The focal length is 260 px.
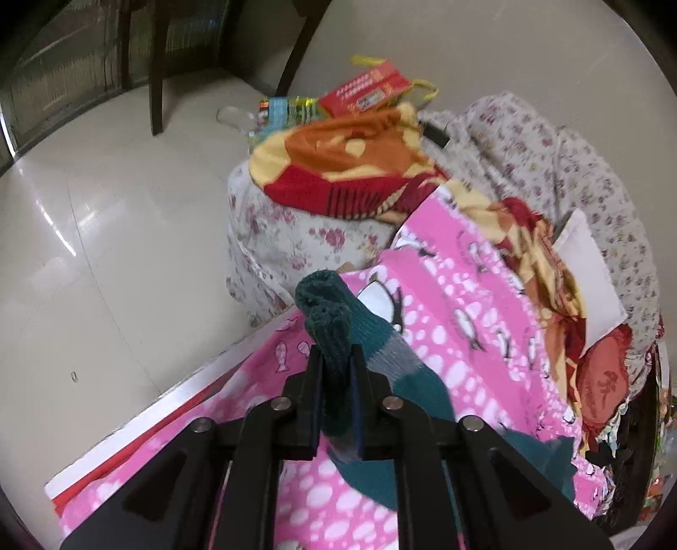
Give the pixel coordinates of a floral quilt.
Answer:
[550, 148]

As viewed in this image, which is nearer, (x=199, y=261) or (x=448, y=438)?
(x=448, y=438)

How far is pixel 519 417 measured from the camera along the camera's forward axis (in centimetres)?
20.2

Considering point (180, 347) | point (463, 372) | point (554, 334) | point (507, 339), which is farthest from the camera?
point (180, 347)

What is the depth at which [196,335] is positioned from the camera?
0.643 metres

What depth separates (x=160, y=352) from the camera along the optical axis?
582 millimetres

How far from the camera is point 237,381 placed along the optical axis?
16.1 cm

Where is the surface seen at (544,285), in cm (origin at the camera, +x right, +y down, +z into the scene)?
(47.8, 0.3, 45.6)

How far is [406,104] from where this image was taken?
41.7 cm

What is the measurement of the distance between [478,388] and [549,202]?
0.644m

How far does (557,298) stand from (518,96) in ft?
1.966

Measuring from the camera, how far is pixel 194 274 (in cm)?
71.1

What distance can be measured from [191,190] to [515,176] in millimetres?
1067

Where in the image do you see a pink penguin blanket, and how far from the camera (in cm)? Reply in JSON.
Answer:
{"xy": [465, 305], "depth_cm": 25.8}

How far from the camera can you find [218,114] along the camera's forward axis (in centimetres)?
102.6

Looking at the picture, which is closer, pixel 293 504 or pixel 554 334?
pixel 293 504

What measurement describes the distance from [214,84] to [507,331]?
184.2 cm

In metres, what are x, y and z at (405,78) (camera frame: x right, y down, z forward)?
(0.295, -0.870, 0.814)

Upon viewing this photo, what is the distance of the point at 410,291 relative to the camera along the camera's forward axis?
0.647 ft
